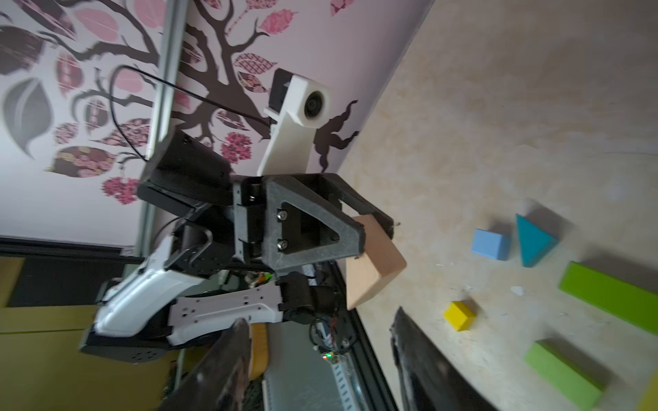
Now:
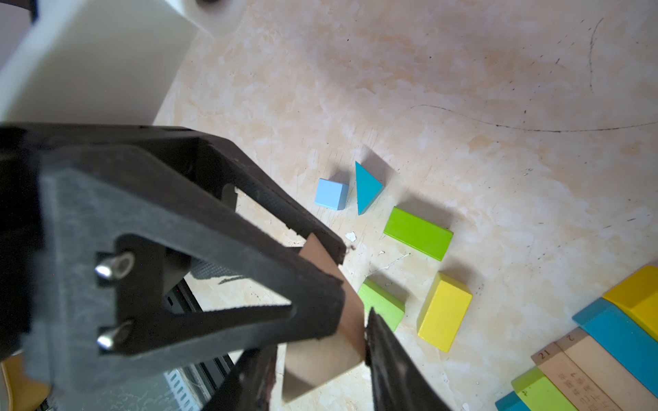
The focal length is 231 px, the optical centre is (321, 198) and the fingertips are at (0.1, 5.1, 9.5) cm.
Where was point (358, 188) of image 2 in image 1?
[521, 240]
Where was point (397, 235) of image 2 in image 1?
[579, 293]
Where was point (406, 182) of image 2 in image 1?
[592, 236]
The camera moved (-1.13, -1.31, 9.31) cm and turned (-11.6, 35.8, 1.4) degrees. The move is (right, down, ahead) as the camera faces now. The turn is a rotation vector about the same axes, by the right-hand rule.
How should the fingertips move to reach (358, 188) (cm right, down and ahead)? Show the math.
Same point in image 1: (521, 240)
Lens distortion: small
With the camera's turn undone = (521, 240) rotated by (11.6, -35.8, -1.4) degrees = (341, 185)
Shift in x = 341 − 358 = -17 px
Pixels from centre = 341 − 321 = 20 px
Depth = (focal length × move right − pixels from centre × move ahead) / shift = (231 × (-1.13) − 20 × 9.31) / (-17) = (-261.03 − 186.2) / (-17) = -447.23 / (-17) = 26.3 cm
Right of the camera = (x − centre x) × depth / focal length = (358 − 321) × 26.3 / 231 = 4.2 cm
Down from the camera = (y − centre y) × depth / focal length = (188 − 198) × 26.3 / 231 = -1.1 cm
Offset = (right, down, depth) − fingertips = (4.2, -1.1, 26.3) − (0.1, 5.1, 9.5) = (4.1, -6.2, 16.8) cm
Between the fingers? no
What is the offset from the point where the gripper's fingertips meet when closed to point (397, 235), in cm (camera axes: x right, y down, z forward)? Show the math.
Same point in image 1: (579, 293)
Lens distortion: small
With the camera's turn undone = (579, 293) rotated by (11.6, -35.8, -1.4) degrees = (368, 218)
Shift in x = 368 − 397 = -29 px
Pixels from centre = 368 − 321 = 47 px
Depth = (focal length × move right − pixels from centre × move ahead) / shift = (231 × (-1.13) − 47 × 9.31) / (-29) = (-261.03 − 437.57) / (-29) = -698.6 / (-29) = 24.1 cm
Right of the camera ≈ 8.0 cm
Down from the camera ≈ 3.6 cm
Offset = (right, down, depth) − fingertips = (8.0, 3.6, 24.1) − (0.1, 5.1, 9.5) = (7.9, -1.5, 14.6) cm
Between the fingers? no
